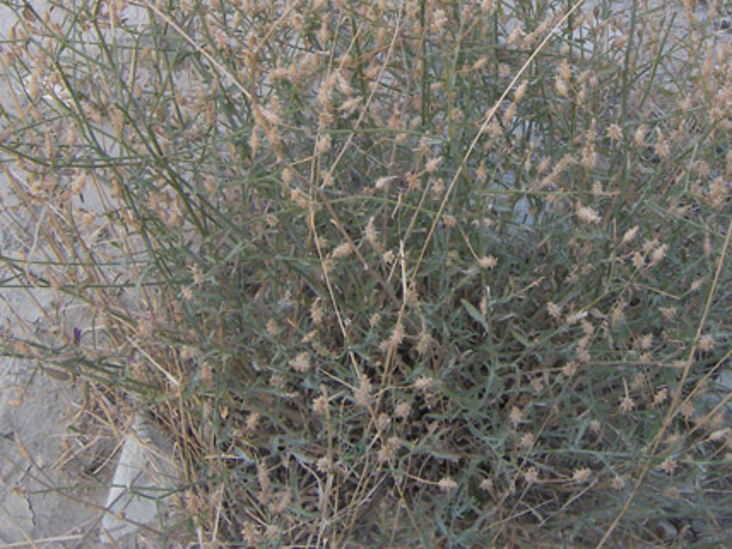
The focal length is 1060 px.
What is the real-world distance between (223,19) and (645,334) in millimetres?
912

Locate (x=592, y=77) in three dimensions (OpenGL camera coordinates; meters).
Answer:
(0.39, 0.34, -1.77)

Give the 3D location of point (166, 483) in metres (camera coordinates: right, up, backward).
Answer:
(-0.36, -0.37, -2.02)

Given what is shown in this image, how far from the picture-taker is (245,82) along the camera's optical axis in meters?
1.56

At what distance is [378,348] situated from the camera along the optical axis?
184cm

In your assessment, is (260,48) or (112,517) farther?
(112,517)

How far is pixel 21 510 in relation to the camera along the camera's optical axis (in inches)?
82.7

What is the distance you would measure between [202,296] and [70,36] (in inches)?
21.1

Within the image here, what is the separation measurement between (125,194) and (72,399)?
0.65 m

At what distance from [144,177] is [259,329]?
12.9 inches

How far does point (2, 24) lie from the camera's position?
294cm

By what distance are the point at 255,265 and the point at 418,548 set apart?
567 mm

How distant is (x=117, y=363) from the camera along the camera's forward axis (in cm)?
202

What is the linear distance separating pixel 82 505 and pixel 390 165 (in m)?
0.86

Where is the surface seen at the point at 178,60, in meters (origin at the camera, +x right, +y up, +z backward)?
(-0.32, 0.37, -1.80)

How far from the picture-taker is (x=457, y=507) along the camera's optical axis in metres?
1.80

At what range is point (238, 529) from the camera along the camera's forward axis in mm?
1959

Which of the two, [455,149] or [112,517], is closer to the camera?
[455,149]

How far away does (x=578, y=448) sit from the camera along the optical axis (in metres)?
1.72

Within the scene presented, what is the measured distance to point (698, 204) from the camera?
188 cm
